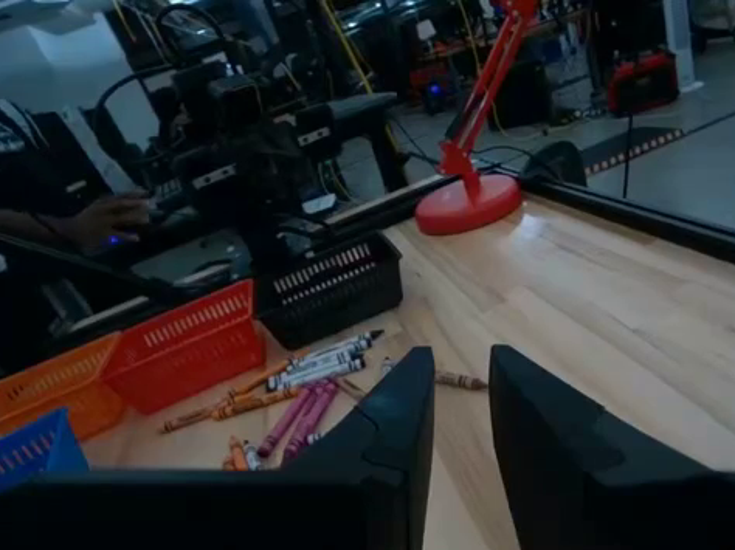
> gripper has to go right for the black basket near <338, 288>? (Y/N)
N
> Distance between end-effector fingertips and the brown crayon near <248, 403> (cm)?
I'd put it at 37.4 cm.
> how far ahead of the gripper tips is the black basket along its axis
Give it in cm.
37.3 cm along the approach axis.
